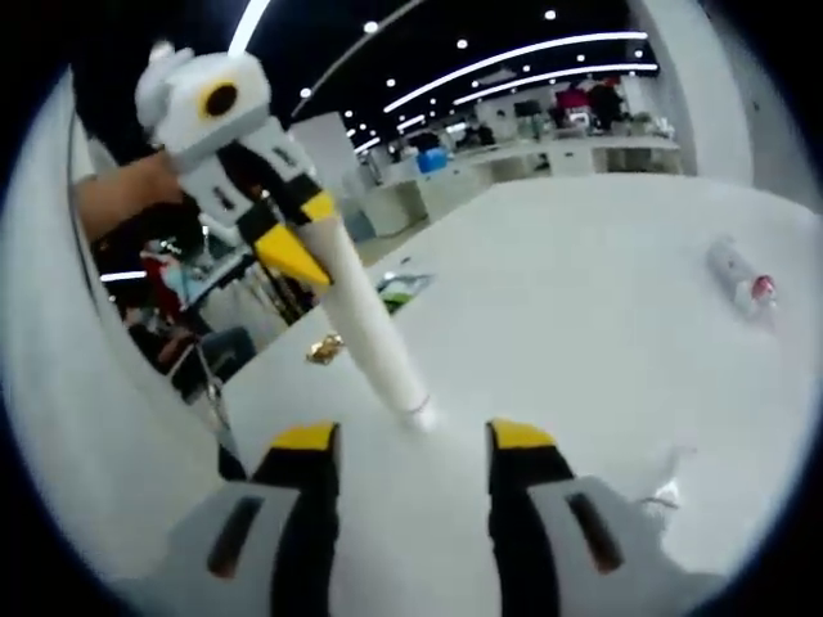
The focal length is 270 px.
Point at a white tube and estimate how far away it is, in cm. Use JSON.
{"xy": [352, 305], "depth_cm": 15.8}
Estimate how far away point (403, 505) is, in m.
0.160
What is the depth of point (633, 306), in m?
0.222
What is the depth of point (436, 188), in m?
2.751
